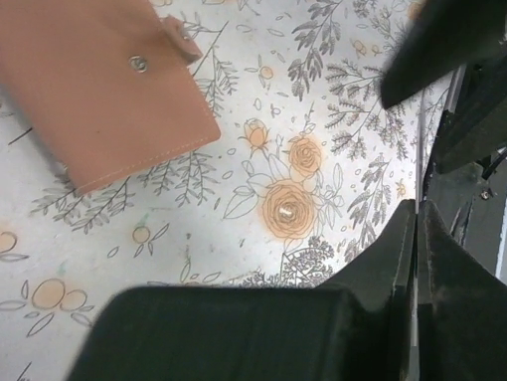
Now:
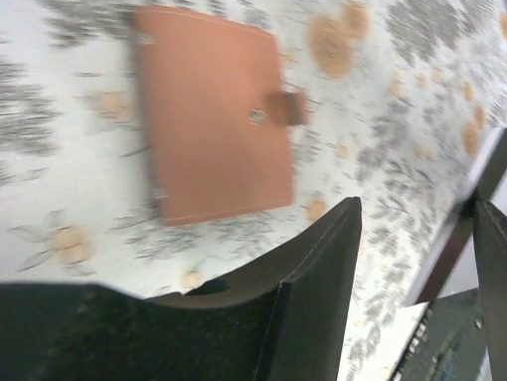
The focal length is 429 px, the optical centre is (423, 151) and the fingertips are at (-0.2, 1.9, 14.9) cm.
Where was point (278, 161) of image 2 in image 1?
[187, 100]
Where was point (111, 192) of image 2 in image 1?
[14, 179]
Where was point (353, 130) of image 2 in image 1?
[272, 48]
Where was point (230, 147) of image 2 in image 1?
[119, 102]
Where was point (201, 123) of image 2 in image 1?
[73, 88]
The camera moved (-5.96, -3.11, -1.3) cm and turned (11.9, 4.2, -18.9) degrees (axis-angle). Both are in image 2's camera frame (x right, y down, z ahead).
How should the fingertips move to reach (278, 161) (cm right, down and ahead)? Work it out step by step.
Match in image 1: (187, 100)
Lens distortion: small
Corrected for the turn = (187, 100) rotated by (-11.9, -4.2, 18.9) degrees = (166, 107)
Parallax in x = 166 − 278 = -112 px
Pixels from centre = 166 − 423 = -257 px
Depth = (focal length × move right − pixels from centre × move ahead) / parallax = (429 × (-5.96) − (-257) × (-1.3)) / (-112) = (-2556.84 − 334.1) / (-112) = -2890.94 / (-112) = 25.8 cm
Right of the camera = (x − centre x) × depth / focal length = (278 − 423) × 25.8 / 429 = -8.7 cm
Down from the camera = (y − centre y) × depth / focal length = (161 − 151) × 25.8 / 429 = 0.6 cm
Offset = (right, down, depth) − fingertips = (-8.7, 0.6, 25.8) − (-0.2, 1.9, 14.9) = (-8.5, -1.3, 10.9) cm
Between the fingers? no
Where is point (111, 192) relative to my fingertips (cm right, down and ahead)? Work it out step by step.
Match in image 1: (14, 179)
Lens distortion: small
Corrected for the turn = (14, 179) rotated by (-11.9, -4.2, 18.9) degrees = (-52, 122)
Parallax in x = -52 − 111 = -163 px
Pixels from centre = -52 − 423 = -475 px
Depth = (focal length × move right − pixels from centre × move ahead) / parallax = (429 × (-5.96) − (-475) × (-1.3)) / (-163) = (-2556.84 − 617.5) / (-163) = -3174.34 / (-163) = 19.5 cm
Right of the camera ≈ -14.4 cm
Down from the camera ≈ 1.9 cm
Offset = (right, down, depth) − fingertips = (-14.4, 1.9, 19.5) − (-0.2, 1.9, 14.9) = (-14.2, 0.0, 4.6) cm
Between the fingers? no
